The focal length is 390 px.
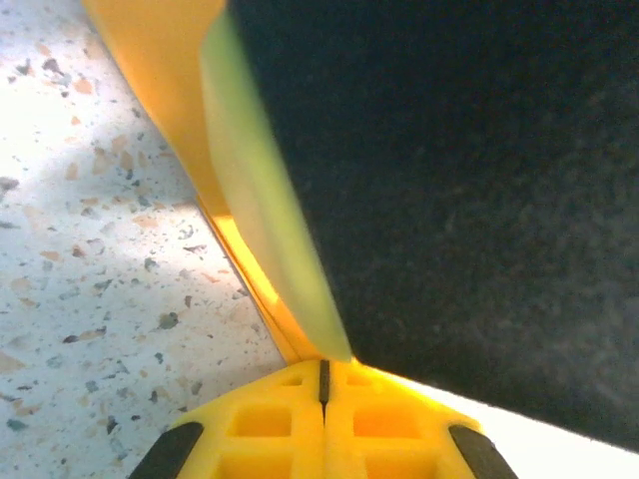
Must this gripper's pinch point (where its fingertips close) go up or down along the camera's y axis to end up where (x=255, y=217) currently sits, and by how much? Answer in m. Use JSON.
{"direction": "up", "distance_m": 0.037}

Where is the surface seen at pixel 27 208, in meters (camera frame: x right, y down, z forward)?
(-0.050, -0.005, 0.066)

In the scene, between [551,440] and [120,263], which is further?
[551,440]

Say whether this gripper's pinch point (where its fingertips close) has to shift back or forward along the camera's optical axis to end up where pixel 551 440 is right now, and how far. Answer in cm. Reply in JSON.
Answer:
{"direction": "forward", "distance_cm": 4.4}

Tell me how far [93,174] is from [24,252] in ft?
0.058

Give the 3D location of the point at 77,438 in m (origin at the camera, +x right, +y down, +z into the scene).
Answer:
(-0.047, 0.038, 0.074)

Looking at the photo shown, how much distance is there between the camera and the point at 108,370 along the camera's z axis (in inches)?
2.94

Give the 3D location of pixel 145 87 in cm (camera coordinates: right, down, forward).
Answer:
(-3.2, -2.8, 7.1)

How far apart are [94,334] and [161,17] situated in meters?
0.061

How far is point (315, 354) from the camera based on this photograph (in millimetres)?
91

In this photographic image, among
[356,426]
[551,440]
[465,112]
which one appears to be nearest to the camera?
[465,112]

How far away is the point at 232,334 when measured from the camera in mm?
84

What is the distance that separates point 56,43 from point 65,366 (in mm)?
57

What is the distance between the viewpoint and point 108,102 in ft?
0.226

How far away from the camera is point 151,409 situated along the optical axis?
0.079m

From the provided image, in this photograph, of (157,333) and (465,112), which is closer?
(465,112)

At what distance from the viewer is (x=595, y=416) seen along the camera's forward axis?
3.2 cm

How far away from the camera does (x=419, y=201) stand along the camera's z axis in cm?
3.2

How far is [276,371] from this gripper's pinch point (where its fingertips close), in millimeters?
17

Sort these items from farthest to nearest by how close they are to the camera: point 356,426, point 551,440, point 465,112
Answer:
1. point 551,440
2. point 356,426
3. point 465,112

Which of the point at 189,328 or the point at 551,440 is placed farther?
the point at 551,440

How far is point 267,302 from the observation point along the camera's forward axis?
0.085m

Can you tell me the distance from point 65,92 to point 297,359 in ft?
0.229

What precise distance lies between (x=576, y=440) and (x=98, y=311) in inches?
6.55

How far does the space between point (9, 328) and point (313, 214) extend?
0.064 m

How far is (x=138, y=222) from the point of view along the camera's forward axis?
7.3 cm

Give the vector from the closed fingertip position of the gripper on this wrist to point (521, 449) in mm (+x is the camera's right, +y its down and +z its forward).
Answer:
(67, 37, 37)
